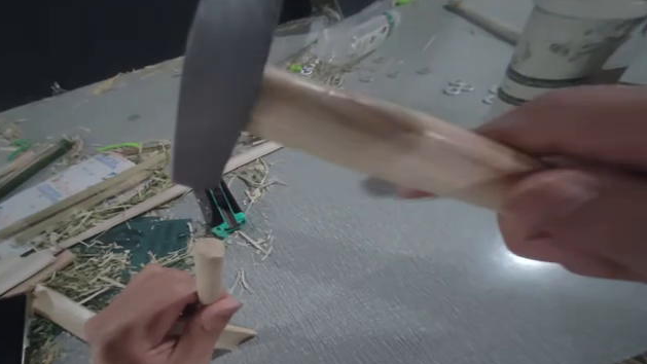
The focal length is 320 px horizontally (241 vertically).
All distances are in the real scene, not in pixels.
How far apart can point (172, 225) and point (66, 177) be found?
0.224 m

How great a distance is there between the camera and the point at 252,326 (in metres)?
0.267

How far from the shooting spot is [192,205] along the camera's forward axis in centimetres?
39.7

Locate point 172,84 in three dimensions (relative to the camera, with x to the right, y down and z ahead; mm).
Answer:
(-290, -240, 653)

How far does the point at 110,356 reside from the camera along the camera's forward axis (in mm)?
122

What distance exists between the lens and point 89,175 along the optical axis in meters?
0.443

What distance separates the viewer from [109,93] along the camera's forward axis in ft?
2.136

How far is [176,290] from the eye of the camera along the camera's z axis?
0.148 m

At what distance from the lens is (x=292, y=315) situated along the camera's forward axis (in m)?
0.275

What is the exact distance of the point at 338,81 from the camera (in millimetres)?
614

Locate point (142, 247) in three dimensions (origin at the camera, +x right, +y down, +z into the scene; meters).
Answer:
(-0.213, 0.099, 0.342)

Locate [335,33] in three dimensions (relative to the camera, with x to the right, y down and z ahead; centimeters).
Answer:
(0.9, -30.9, 64.2)

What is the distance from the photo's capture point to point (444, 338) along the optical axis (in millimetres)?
262
